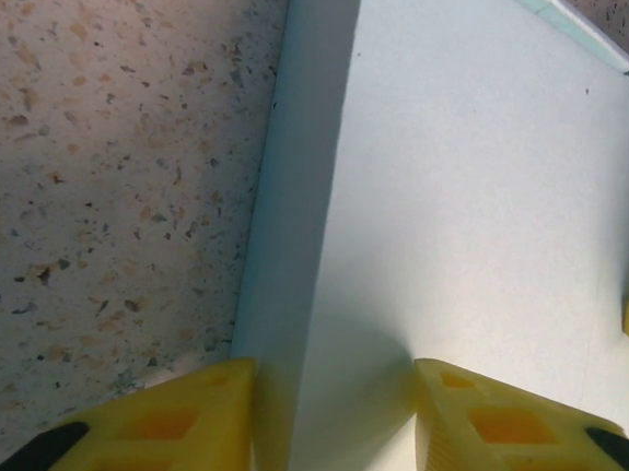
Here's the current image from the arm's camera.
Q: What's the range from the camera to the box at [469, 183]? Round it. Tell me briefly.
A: 10 centimeters.
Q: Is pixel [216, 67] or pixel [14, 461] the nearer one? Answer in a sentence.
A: It looks like pixel [14, 461] is nearer.
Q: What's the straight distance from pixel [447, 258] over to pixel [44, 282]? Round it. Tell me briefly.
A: Best guess: 9 centimeters.
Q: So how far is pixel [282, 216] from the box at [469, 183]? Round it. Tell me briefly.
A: 4 centimeters
